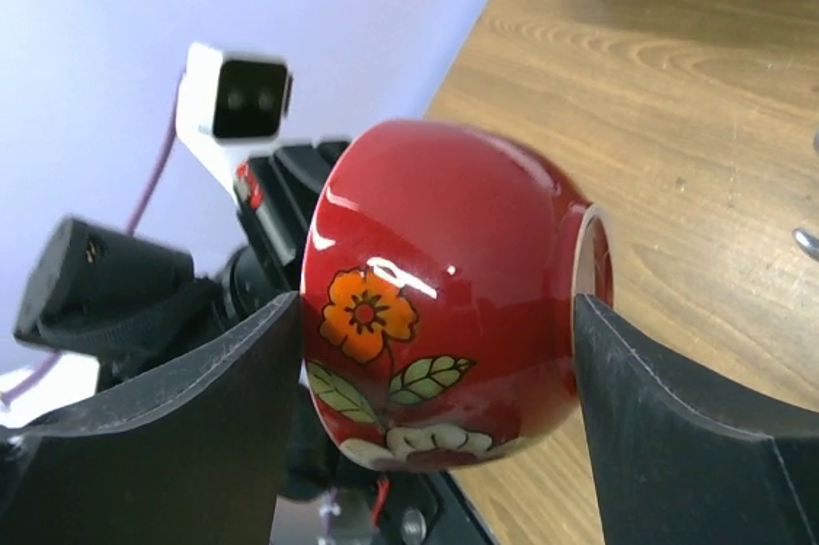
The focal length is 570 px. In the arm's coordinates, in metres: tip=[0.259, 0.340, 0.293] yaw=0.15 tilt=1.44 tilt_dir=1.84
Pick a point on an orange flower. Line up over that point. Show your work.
Orange flower: at (365, 314)
Going straight down, the gripper lands at: (438, 309)
Offset right in the image ≈ -0.001 m
Offset up in the image ≈ -0.008 m
Image right, in the arm's axes = (cos(yaw), sin(yaw)) = (cos(0.15), sin(0.15)) = (0.989, 0.149)
Image up, in the arm's axes = (-sin(yaw), cos(yaw)) = (-0.149, 0.989)
Move = offset right * image right + offset up * image up = -0.001 * (0.989, 0.149) + (-0.008) * (-0.149, 0.989) = (0.000, -0.008) m
Target = tip + move = (0.259, 0.340) + (0.000, -0.008) = (0.259, 0.332) m
Distance to move = sqrt(0.000^2 + (-0.008)^2) = 0.008 m
Already lined up (within 0.02 m)? 0.008 < 0.02, so yes
